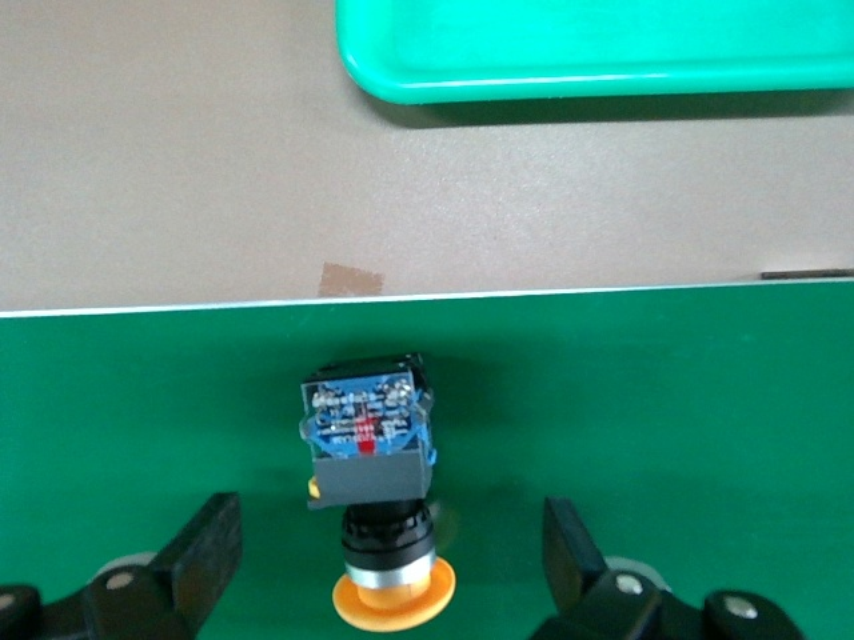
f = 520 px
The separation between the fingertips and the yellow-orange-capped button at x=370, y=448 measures 30 mm.
